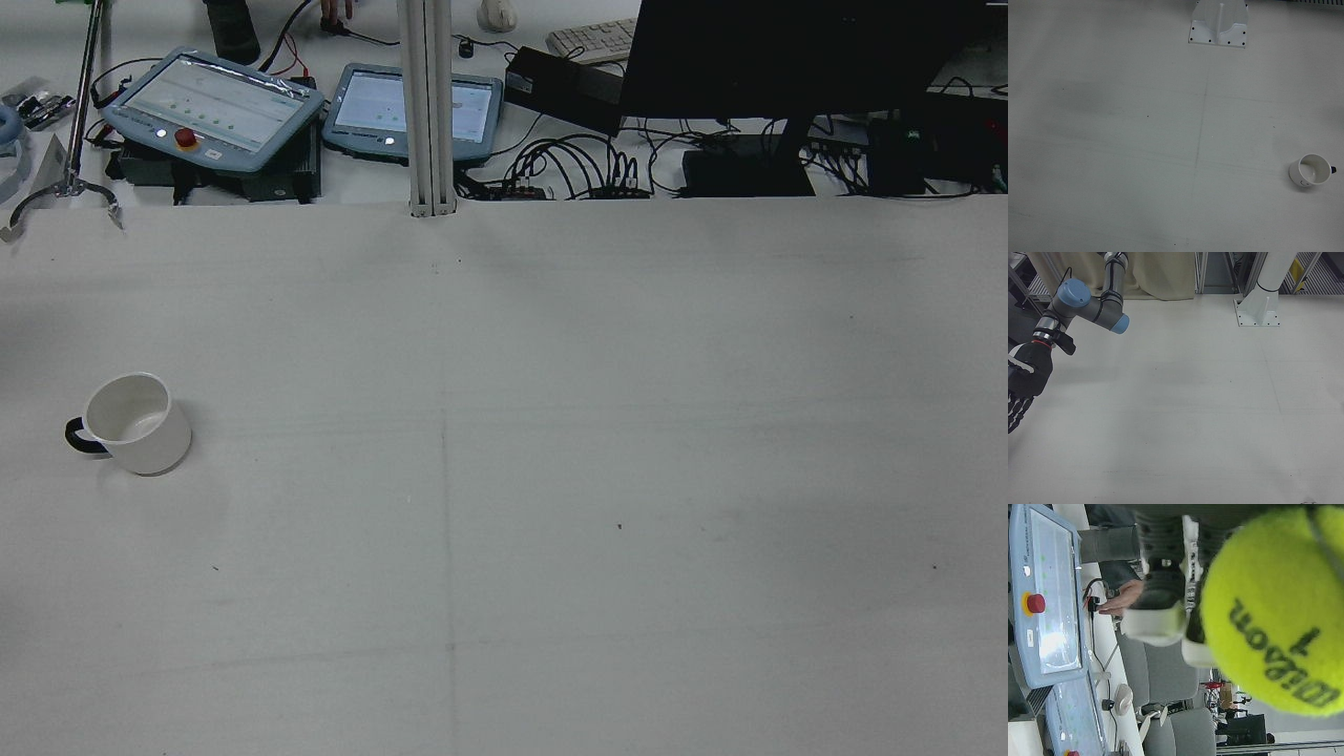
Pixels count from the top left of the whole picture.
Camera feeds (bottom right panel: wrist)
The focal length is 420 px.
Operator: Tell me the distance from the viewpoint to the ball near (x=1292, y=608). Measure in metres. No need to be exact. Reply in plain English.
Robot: The ball near (x=1292, y=608) sits 0.09m from the camera.
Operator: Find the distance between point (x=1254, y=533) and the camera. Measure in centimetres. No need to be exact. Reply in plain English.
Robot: The camera sees point (x=1254, y=533) at a depth of 10cm.
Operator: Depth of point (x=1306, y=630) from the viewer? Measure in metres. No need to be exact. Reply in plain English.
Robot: The estimated depth of point (x=1306, y=630) from the camera is 0.09m.
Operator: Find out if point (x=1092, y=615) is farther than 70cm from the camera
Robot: Yes.
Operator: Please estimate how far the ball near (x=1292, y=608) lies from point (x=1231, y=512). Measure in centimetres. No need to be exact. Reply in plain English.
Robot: The ball near (x=1292, y=608) and point (x=1231, y=512) are 3cm apart.
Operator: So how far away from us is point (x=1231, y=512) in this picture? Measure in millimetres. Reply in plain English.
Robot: Along the camera's viewing axis, point (x=1231, y=512) is 99mm out.
